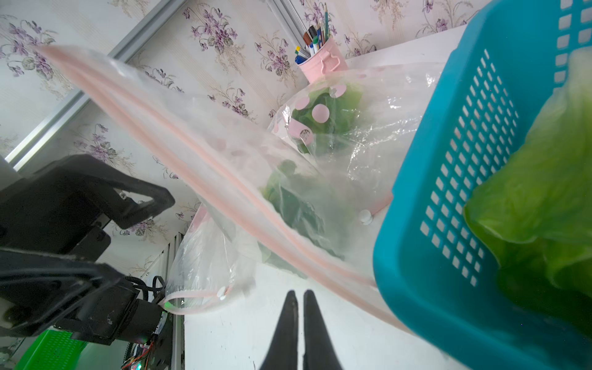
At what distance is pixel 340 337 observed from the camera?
0.204 metres

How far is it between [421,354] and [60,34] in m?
0.832

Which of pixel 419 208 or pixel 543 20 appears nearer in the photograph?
pixel 419 208

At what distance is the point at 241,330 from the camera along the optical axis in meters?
0.287

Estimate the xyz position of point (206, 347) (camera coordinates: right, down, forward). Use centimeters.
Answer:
(-13.9, 22.9, 31.2)

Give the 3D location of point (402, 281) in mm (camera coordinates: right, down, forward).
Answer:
(53, 46, 106)

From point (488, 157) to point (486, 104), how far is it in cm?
4.0

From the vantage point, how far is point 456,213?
13.9cm

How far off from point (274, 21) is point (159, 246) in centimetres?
78.1

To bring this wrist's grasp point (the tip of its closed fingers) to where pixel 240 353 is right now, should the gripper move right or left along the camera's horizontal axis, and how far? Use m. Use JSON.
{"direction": "left", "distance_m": 0.075}

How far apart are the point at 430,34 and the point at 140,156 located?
790mm

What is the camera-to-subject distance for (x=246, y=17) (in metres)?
0.632

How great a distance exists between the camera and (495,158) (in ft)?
0.559

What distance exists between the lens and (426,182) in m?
0.127

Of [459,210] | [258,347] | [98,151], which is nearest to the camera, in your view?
[459,210]

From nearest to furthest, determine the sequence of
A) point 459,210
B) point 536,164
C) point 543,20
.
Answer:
point 536,164, point 459,210, point 543,20

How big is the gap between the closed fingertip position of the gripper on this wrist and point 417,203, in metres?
0.084

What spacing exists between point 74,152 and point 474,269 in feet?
2.659

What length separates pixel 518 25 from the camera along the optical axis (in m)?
0.181

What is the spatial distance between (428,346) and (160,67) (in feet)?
2.477

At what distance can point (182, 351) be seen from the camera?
0.348 metres

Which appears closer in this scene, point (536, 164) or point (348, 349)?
point (536, 164)

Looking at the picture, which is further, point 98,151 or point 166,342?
point 98,151

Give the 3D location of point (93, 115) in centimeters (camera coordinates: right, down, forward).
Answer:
(-52.7, -16.3, 53.2)

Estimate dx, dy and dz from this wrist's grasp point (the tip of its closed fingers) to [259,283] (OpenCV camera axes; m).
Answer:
(-0.060, 0.091, 0.220)

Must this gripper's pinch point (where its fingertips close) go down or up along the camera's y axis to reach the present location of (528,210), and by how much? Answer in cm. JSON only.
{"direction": "up", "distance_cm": 3.7}

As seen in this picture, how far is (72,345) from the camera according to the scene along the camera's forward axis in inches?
23.60
